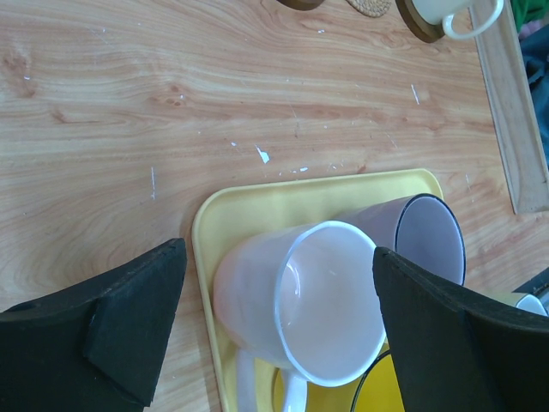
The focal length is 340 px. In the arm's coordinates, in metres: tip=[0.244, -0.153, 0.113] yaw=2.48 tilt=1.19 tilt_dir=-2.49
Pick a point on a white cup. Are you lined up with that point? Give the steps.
White cup: at (296, 302)
Spot straight below the gripper: (201, 262)
Offset right in the picture ≈ 0.076 m
Offset up in the picture ≈ -0.026 m
Picture right, in the arm's axes = (cos(yaw), sin(yaw)) = (cos(2.48), sin(2.48)) = (-0.789, 0.614)
Picture up, in the arm's axes = (-sin(yaw), cos(yaw)) = (-0.614, -0.789)
Move = offset right × picture right + offset up × picture up = 0.076 × (-0.789, 0.614) + (-0.026) × (-0.614, -0.789) = (-0.044, 0.067) m
New position = tip + move = (0.244, -0.153) + (-0.044, 0.067) = (0.200, -0.086) m
Distance to move = √((-0.044)² + 0.067²) = 0.080 m
Lined up (within 0.02 m)? 0.080 ≥ 0.02, so no
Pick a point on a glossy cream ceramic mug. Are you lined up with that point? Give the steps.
Glossy cream ceramic mug: at (437, 12)
Spot straight below the gripper: (201, 262)
Offset right in the picture ≈ 0.277 m
Offset up in the picture ≈ 0.337 m
Picture right, in the arm's axes = (cos(yaw), sin(yaw)) = (cos(2.48), sin(2.48)) = (-0.789, 0.614)
Picture up, in the arm's axes = (-sin(yaw), cos(yaw)) = (-0.614, -0.789)
Move = offset right × picture right + offset up × picture up = 0.277 × (-0.789, 0.614) + 0.337 × (-0.614, -0.789) = (-0.425, -0.096) m
New position = tip + move = (0.244, -0.153) + (-0.425, -0.096) = (-0.181, -0.249) m
Distance to move = √((-0.425)² + (-0.096)²) = 0.436 m
Lined up (within 0.02 m)? 0.436 ≥ 0.02, so no
